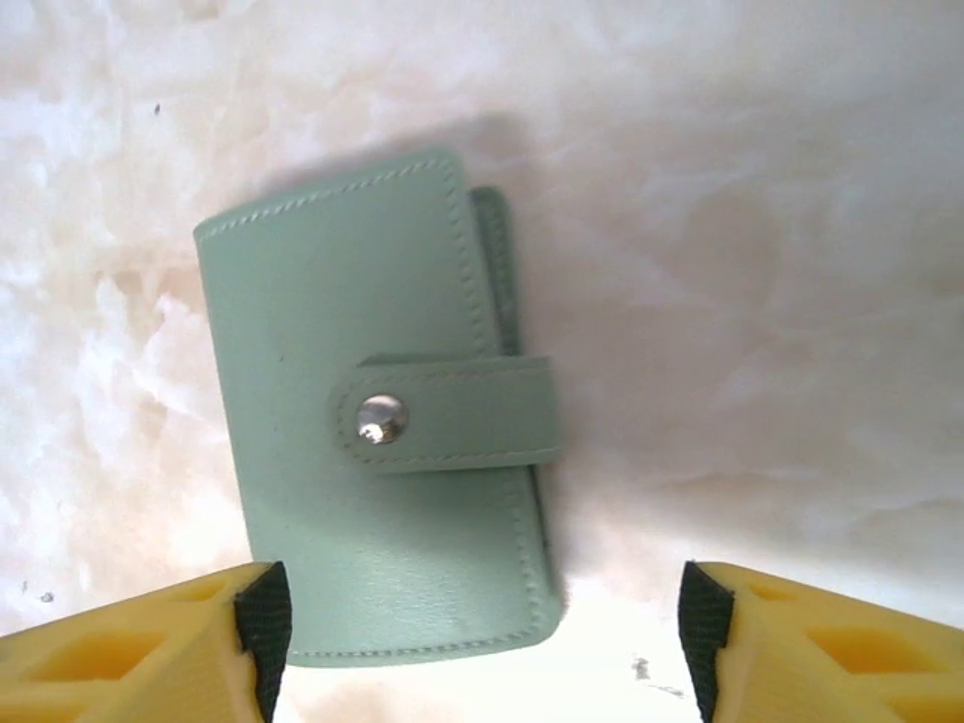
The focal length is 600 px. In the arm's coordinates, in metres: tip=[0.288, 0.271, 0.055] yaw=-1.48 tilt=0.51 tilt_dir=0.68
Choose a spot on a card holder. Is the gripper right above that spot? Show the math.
Card holder: at (393, 420)
Going straight down, the gripper lands at: (529, 532)
Offset right in the picture ≈ -0.026 m
Offset up in the picture ≈ 0.023 m
Picture right, in the arm's axes = (cos(yaw), sin(yaw)) = (cos(-1.48), sin(-1.48)) = (0.091, -0.996)
Picture up, in the arm's axes = (-sin(yaw), cos(yaw)) = (0.996, 0.091)
Move = offset right × picture right + offset up × picture up = -0.026 × (0.091, -0.996) + 0.023 × (0.996, 0.091) = (0.021, 0.028) m
Goal = tip + move = (0.288, 0.271) + (0.021, 0.028) = (0.309, 0.299) m
Distance to move = √(0.021² + 0.028²) = 0.035 m
Lined up (within 0.02 m)? 0.035 ≥ 0.02, so no
